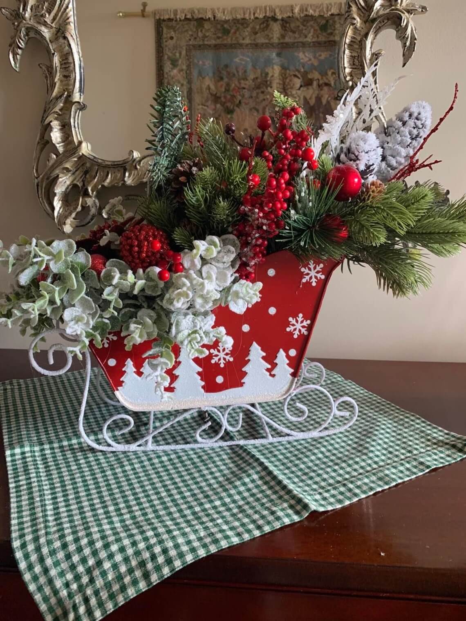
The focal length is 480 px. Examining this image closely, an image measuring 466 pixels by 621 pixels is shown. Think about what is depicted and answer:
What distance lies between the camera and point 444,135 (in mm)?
941

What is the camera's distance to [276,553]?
18.9 inches

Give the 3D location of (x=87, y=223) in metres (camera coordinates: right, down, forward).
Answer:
(-0.29, -0.17, 0.95)

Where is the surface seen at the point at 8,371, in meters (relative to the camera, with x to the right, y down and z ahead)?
(-0.45, 0.12, 0.96)

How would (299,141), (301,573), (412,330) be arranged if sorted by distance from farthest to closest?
(412,330) > (299,141) > (301,573)

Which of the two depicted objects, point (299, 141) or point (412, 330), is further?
point (412, 330)

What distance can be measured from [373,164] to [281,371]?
0.30 metres

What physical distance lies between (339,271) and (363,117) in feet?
1.45

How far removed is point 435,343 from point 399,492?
559mm

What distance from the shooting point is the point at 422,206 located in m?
0.57

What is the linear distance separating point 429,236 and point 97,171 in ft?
2.05

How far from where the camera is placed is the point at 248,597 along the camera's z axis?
0.49 m

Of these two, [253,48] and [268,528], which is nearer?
[268,528]

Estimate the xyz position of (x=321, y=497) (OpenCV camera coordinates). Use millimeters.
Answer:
(105, 221, 566)

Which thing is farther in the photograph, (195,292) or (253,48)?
(253,48)

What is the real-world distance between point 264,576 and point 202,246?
0.35m

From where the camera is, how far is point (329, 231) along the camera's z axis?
0.59 m

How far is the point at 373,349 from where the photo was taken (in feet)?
3.55

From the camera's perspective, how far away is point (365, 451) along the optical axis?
26.2 inches

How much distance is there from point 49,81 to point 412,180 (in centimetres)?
73

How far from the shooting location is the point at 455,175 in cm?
96

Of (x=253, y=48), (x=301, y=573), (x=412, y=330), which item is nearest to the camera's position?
(x=301, y=573)

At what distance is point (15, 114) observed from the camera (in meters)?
0.97
